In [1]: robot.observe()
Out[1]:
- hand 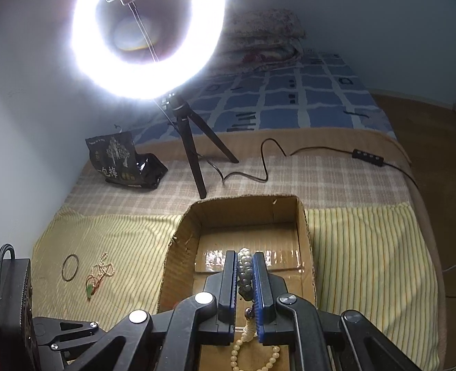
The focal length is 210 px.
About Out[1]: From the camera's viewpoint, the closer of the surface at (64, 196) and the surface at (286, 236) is the surface at (286, 236).
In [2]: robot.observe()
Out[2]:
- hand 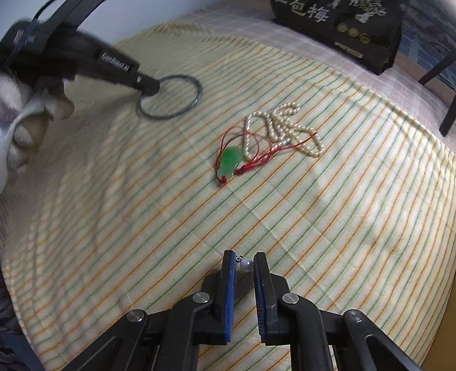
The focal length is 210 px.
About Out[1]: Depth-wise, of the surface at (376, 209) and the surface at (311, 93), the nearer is the surface at (376, 209).
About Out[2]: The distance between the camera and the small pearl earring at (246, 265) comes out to 125 mm.
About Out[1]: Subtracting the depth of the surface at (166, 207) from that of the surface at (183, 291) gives -156 mm.
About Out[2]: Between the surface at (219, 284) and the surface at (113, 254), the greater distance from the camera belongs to the surface at (113, 254).
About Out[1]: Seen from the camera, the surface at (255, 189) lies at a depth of 395 mm.
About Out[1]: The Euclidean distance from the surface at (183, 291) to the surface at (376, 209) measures 325 mm.
